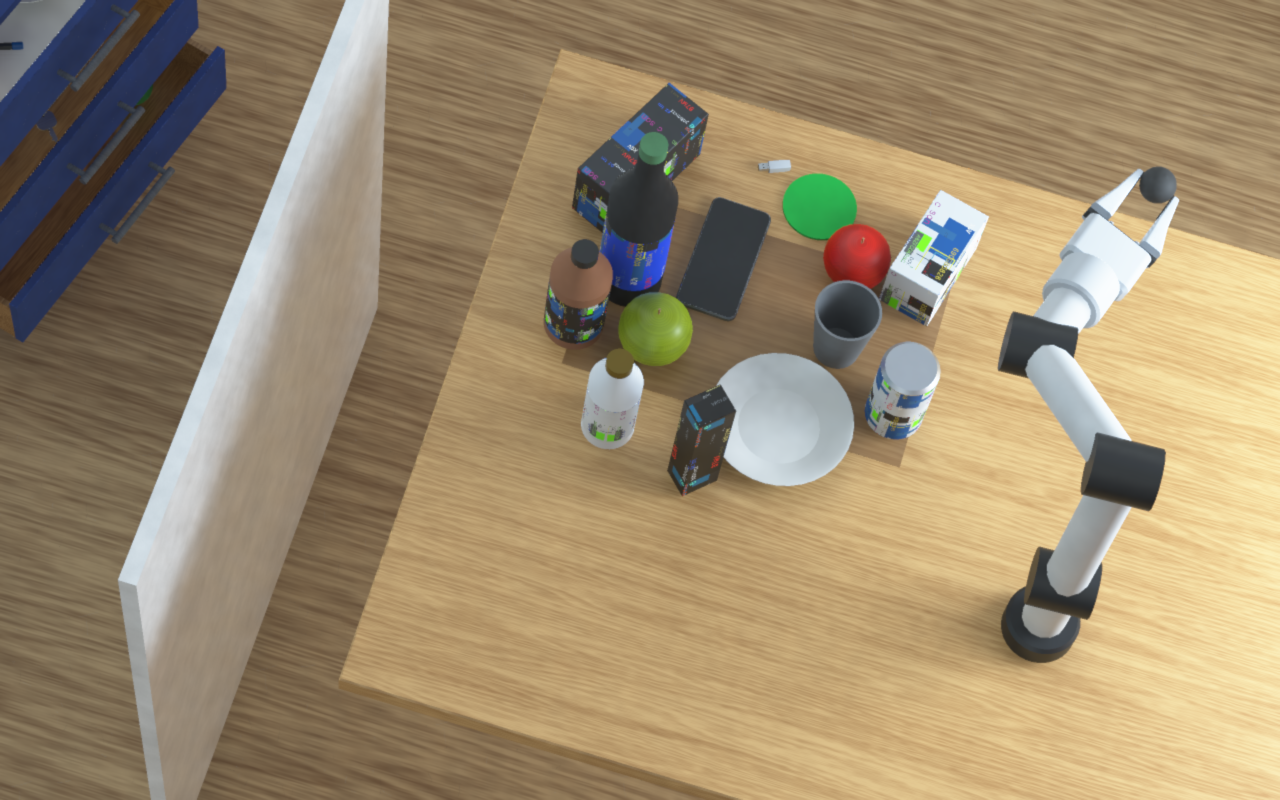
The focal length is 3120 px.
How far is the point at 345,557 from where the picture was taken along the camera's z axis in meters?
4.278

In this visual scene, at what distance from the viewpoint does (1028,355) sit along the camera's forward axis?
3.175m

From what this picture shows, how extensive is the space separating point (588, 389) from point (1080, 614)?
0.581 m

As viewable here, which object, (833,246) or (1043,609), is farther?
(833,246)

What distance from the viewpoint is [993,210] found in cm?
365.9

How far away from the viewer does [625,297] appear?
139.30 inches

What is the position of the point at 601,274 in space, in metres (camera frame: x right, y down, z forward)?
(-0.042, -0.137, 3.418)

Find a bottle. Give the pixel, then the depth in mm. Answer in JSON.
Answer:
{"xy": [612, 400], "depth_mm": 3374}

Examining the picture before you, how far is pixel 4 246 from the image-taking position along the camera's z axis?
4097 millimetres

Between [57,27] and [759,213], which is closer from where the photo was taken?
[759,213]

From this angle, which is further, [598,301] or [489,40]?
[489,40]

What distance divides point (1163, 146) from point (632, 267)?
1470mm

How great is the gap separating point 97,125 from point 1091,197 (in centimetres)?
147.2

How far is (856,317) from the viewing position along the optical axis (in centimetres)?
353.7

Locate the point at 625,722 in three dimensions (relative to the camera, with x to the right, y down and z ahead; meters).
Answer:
(-0.015, 0.345, 3.340)

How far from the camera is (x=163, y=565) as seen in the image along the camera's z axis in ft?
10.985

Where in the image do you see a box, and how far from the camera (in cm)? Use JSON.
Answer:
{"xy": [701, 440], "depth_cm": 333.6}

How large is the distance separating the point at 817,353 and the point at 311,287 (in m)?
0.657

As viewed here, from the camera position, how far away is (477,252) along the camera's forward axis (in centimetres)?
450.2
